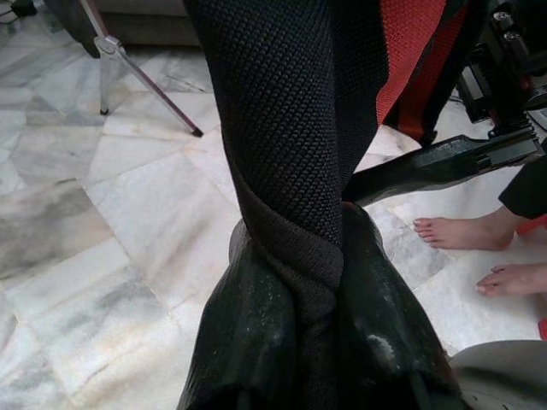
Prompt: Say which is more distant from the camera: pixel (440,301) or pixel (120,155).
Response: pixel (120,155)

Prompt: Tell me the distance between the camera and pixel (64,237). Use centimetres.
Response: 95.4 centimetres

Prompt: So how far away from us is pixel (418,166) in this picture? Use centimetres.
Response: 13.3 centimetres

Prompt: Has pixel (291,293) got more than 10 centimetres of space between it and the camera? Reply YES or NO.
Response: NO

Prompt: Next, the distance between pixel (440,301) and pixel (120,155). Use centimetres.
Response: 100.7 centimetres

